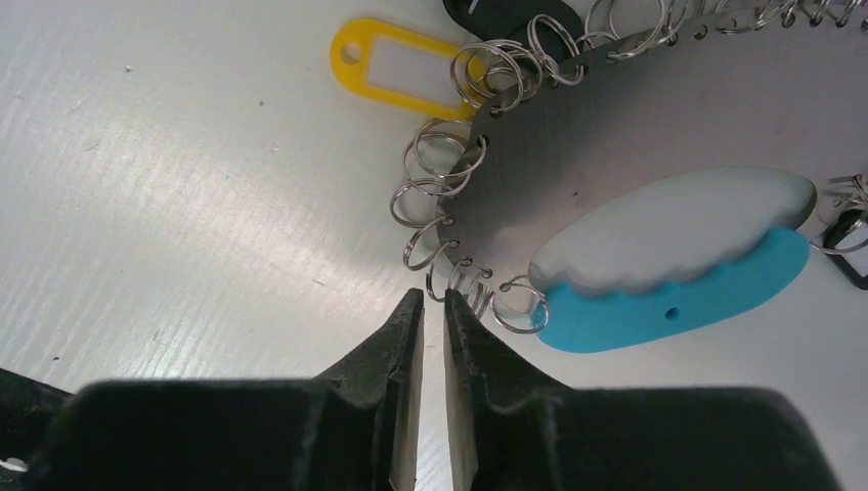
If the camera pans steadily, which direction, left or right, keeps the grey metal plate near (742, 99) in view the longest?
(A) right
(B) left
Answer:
A
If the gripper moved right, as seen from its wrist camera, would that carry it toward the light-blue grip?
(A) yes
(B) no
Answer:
A
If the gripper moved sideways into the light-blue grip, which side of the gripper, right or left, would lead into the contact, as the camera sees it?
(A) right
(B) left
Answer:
A
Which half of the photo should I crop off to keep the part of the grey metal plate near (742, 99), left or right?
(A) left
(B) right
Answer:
A
